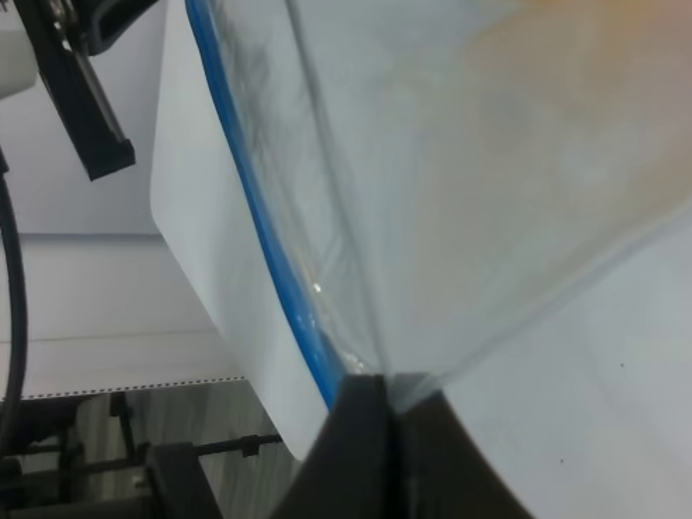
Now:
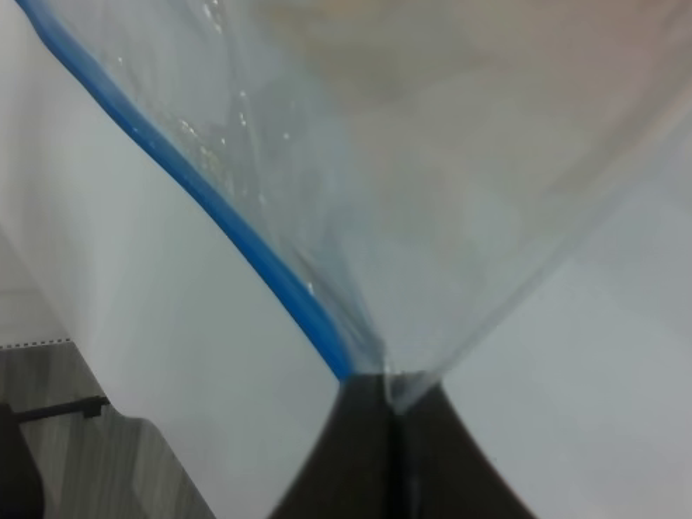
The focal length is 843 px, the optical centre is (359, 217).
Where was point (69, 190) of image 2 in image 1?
[251, 241]
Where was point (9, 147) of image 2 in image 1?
[193, 200]
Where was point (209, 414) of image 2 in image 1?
hidden
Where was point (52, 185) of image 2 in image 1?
[234, 237]
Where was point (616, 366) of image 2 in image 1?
out of view
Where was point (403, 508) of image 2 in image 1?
on the gripper
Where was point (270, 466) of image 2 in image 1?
out of view
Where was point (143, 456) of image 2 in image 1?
hidden
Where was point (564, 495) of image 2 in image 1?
out of view
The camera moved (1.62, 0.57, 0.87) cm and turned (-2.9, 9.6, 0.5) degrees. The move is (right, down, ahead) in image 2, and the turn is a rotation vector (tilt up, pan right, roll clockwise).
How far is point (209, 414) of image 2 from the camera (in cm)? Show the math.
Match in image 1: hidden, so can't triangulate
Depth ~ 36.0 cm
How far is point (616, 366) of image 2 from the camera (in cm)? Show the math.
Match in image 1: out of view, so can't triangulate
Depth ~ 19.6 cm
